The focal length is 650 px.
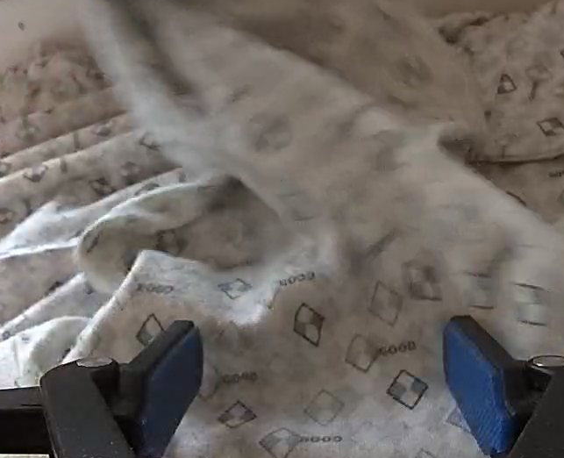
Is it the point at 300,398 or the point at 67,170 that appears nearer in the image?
the point at 300,398

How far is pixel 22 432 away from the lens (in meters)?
0.08

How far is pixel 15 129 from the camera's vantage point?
317mm

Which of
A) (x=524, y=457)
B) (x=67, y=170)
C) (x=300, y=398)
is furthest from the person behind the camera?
(x=67, y=170)

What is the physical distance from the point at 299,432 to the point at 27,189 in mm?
187

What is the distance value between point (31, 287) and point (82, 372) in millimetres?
146

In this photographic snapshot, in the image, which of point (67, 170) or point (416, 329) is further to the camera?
point (67, 170)

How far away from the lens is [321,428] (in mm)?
151

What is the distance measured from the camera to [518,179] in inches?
8.35

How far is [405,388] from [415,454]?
0.02 metres

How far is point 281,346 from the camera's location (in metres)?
0.17

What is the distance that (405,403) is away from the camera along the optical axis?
5.97 inches

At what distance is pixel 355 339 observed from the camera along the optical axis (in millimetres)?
168

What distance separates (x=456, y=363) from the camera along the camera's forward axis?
11.6 centimetres

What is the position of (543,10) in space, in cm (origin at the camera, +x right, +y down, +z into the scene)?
(11.7, -9.7, 26.9)

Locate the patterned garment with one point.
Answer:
(396, 223)

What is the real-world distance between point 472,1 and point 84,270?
0.790 ft

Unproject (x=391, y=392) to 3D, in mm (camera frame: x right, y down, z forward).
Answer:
(26, 40, 155)
